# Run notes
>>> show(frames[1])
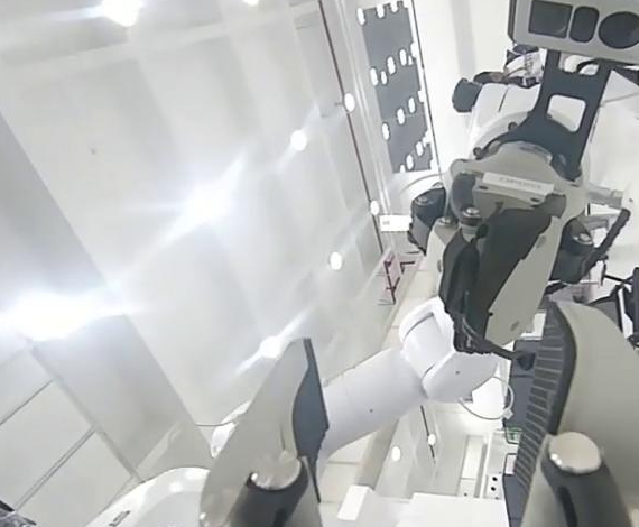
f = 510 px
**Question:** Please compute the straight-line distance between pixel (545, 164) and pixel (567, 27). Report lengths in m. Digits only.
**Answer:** 0.07

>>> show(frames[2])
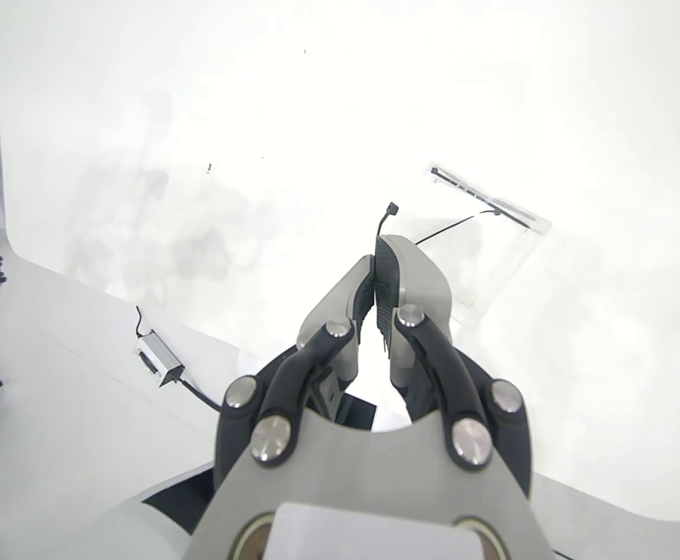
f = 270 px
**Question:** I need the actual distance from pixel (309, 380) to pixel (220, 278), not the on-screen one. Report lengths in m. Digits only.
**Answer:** 0.31

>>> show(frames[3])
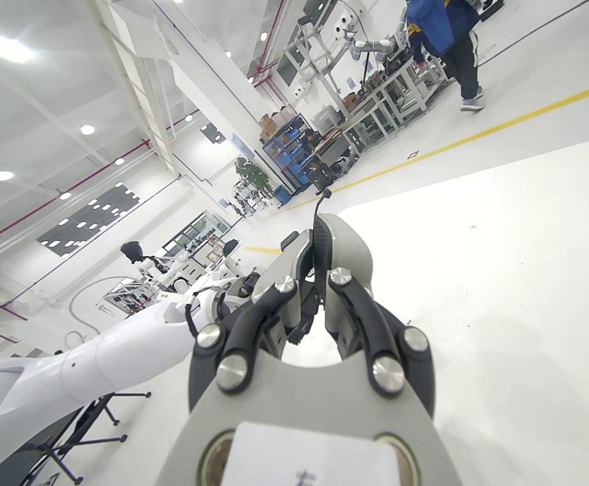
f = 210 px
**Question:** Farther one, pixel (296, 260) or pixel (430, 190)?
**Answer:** pixel (430, 190)

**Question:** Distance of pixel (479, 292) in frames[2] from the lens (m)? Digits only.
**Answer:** 0.22

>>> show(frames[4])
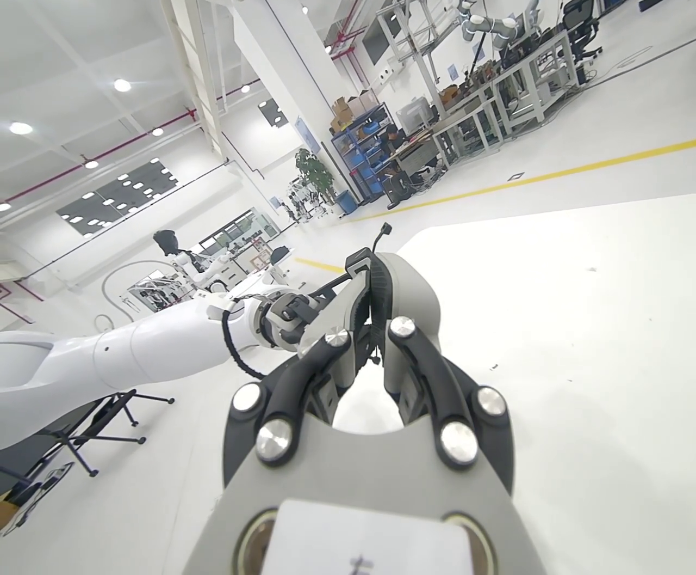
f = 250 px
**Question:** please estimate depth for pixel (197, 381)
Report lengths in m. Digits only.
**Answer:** 2.75

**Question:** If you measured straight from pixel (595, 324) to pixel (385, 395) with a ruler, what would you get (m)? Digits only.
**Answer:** 0.29

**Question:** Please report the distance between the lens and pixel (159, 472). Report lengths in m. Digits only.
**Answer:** 1.77

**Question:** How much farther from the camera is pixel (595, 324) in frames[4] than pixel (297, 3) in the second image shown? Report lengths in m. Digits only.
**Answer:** 0.05

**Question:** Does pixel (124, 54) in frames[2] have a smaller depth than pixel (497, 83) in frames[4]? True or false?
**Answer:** true

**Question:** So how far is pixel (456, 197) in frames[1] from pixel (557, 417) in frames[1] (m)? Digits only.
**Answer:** 0.16

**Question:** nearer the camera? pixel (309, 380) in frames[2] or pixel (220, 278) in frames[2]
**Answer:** pixel (309, 380) in frames[2]

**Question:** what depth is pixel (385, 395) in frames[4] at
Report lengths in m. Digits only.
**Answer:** 0.37

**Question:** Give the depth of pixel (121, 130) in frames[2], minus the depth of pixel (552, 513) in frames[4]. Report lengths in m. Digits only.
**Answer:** 0.18

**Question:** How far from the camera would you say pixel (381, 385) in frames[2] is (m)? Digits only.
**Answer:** 0.28

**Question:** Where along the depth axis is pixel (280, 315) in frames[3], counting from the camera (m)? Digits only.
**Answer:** 0.08

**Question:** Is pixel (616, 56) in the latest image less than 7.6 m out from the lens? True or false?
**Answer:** true

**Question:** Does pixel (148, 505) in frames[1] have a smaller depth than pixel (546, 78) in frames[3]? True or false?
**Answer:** true

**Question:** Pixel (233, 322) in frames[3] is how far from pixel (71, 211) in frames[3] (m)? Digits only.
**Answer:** 8.36

